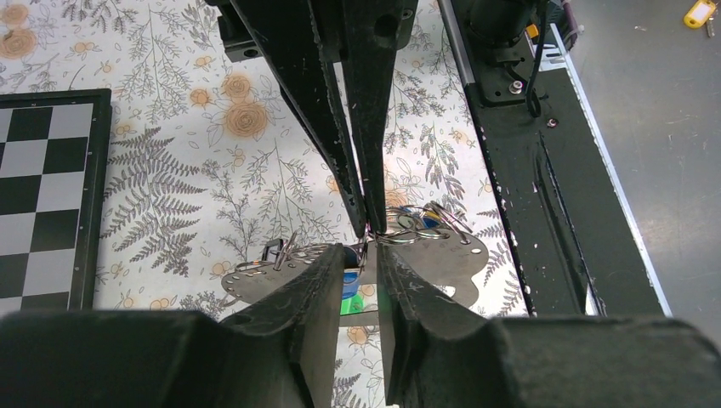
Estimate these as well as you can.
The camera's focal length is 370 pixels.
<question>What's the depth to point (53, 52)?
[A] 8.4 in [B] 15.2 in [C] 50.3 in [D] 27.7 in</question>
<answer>B</answer>
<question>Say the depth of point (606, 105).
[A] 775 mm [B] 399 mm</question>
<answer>B</answer>
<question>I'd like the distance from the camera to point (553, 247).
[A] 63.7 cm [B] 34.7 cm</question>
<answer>B</answer>
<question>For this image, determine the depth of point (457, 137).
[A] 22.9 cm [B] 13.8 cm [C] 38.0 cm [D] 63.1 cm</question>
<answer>C</answer>
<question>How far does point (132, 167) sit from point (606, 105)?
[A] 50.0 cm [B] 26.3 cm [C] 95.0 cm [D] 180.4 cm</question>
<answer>A</answer>
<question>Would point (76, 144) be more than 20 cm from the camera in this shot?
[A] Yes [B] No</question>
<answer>A</answer>
